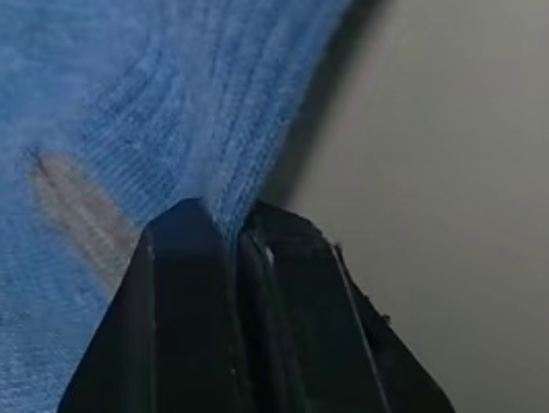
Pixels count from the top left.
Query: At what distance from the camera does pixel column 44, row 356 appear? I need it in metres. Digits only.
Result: 0.102
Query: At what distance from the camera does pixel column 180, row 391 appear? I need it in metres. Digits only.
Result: 0.063
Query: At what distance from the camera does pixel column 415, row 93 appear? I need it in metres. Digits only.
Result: 0.097
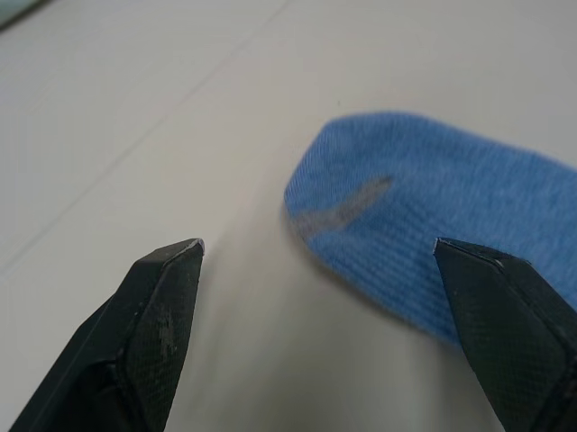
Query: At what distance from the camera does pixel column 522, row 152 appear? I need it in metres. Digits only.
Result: 0.122
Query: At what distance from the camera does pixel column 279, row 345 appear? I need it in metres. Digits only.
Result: 0.104
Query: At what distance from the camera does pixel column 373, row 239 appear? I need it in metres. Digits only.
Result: 0.111
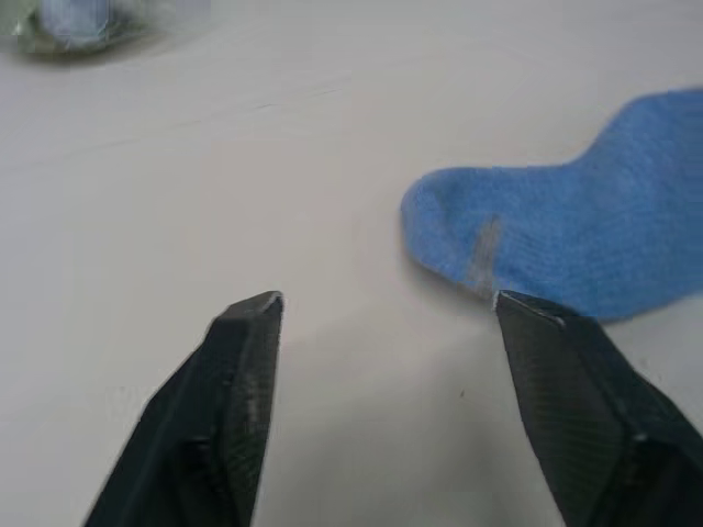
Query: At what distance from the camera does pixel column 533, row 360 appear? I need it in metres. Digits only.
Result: 0.081
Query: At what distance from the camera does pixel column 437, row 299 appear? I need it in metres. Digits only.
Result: 0.144
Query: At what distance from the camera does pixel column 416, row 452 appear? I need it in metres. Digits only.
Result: 0.099
